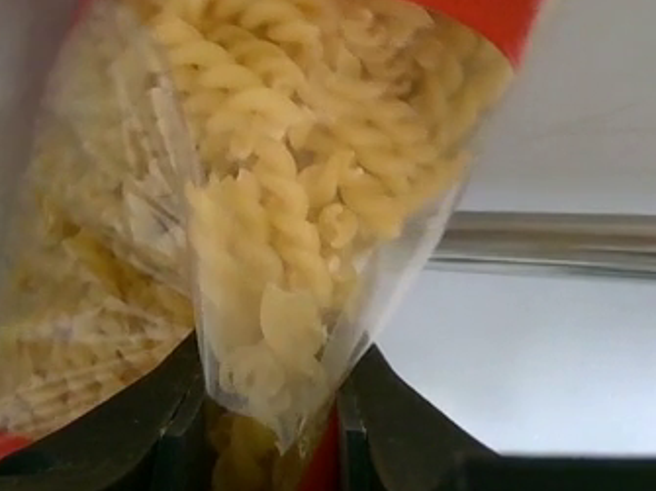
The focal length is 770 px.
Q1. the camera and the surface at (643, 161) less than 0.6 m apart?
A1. Yes

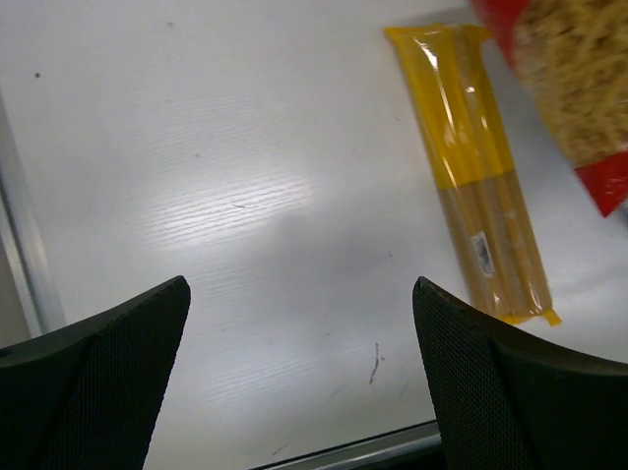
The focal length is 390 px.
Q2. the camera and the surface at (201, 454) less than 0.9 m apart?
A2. Yes

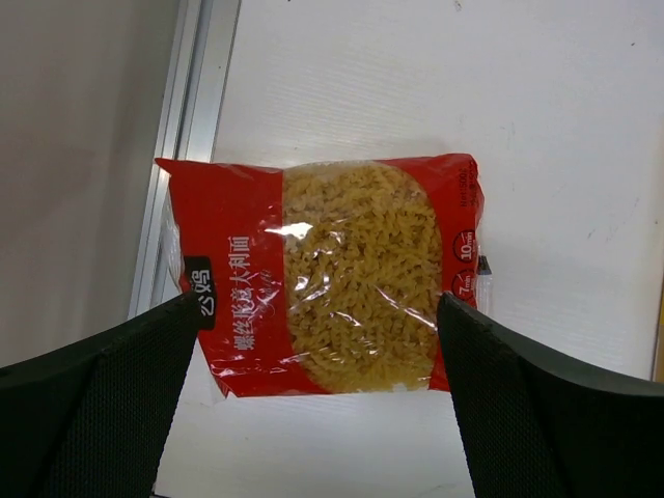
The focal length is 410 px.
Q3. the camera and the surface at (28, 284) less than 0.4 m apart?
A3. Yes

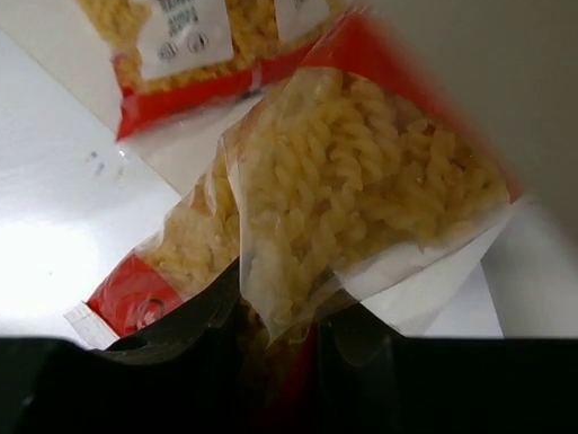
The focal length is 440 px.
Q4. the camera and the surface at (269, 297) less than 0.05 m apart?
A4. No

